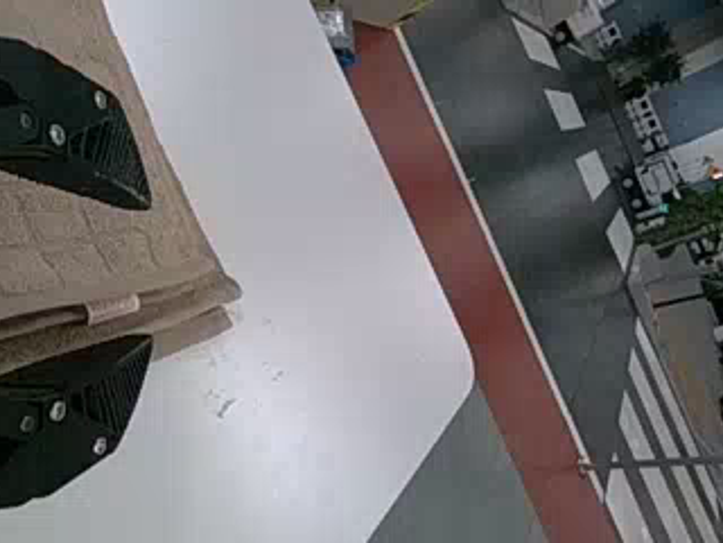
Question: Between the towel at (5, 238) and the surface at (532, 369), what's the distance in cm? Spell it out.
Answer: three hundred centimetres

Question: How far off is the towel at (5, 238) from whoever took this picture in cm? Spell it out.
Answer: twenty-two centimetres

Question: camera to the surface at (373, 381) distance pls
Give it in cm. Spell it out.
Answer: forty-two centimetres

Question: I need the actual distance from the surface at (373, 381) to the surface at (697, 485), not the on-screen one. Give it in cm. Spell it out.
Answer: six hundred centimetres

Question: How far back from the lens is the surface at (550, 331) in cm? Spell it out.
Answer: three hundred thirty-seven centimetres

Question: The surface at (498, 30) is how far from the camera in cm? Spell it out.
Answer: five hundred nine centimetres

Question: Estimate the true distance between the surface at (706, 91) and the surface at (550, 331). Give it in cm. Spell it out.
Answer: one thousand forty-three centimetres

